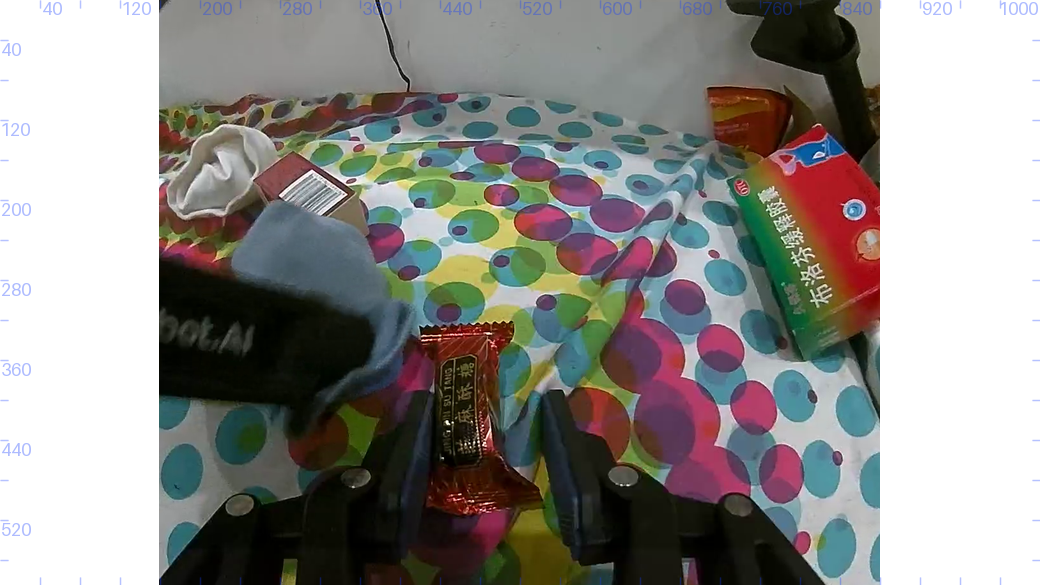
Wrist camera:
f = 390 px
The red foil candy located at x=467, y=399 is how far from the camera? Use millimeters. around 114 millimeters
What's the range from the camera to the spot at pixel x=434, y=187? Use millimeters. around 232 millimeters
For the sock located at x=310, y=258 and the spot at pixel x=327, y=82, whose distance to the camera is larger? the spot at pixel x=327, y=82
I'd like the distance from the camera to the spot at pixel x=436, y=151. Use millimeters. around 259 millimeters
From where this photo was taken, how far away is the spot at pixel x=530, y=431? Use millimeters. around 125 millimeters
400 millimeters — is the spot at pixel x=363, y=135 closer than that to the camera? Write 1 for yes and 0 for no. 1
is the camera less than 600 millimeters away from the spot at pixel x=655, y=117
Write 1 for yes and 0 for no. 1
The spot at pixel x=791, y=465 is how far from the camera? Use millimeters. around 128 millimeters
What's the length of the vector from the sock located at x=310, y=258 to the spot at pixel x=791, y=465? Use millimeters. around 217 millimeters
